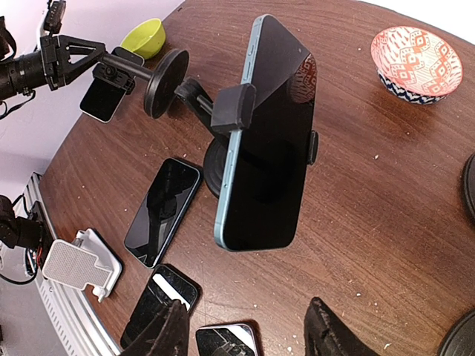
To crop this photo so the dark phone near (177, 182) is cut out but the blue-edged phone near (261, 193) stays in, which side should be trimmed: left or right?
Left.

In a depth map where nearer surfaces are rendered brighter, which of the dark phone near (177, 182) or the blue-edged phone near (261, 193) would appear brighter?
The blue-edged phone.

After turning this image 90 degrees to the right, is the patterned bowl near (419, 68) in the top or bottom half?
Bottom.

A pointer held at the blue-edged phone near (261, 193) should indicate the dark phone near (177, 182). Which way in the image does it aim horizontally, right or left?
Left.

